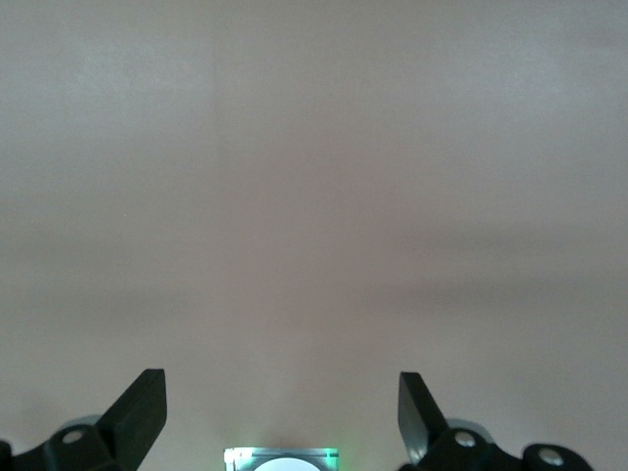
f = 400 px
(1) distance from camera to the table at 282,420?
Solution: 0.662 meters
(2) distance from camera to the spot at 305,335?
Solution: 0.623 meters
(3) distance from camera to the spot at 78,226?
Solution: 0.576 meters
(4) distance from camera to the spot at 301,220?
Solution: 0.577 meters
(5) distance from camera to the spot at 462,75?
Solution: 0.530 meters
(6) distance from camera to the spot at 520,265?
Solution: 0.598 meters
